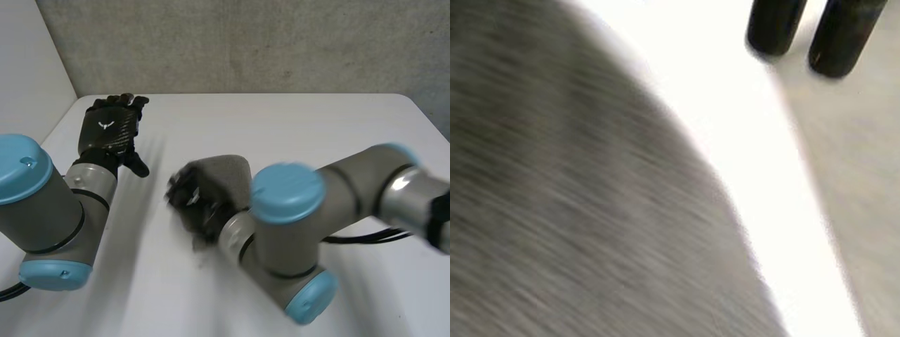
The spot at (703, 42) closer than the spot at (819, 113)? -> Yep.
Give the depth of the spot at (814, 147) relative to the camera. -> The spot at (814, 147) sits about 79.0 cm away.
The spot at (717, 6) is how far from the camera? -> Looks like 78.3 cm.
i need the depth for the spot at (893, 196) -> Depth: 69.8 cm.
Measure the spot at (866, 182) to the spot at (814, 147), straight line. -> Looks like 9.5 cm.
Taking 170 cm as the threshold, is the spot at (878, 201) beyond it from the camera? -> Nope.
please estimate depth for the spot at (866, 182) -> Approximately 72.5 cm.
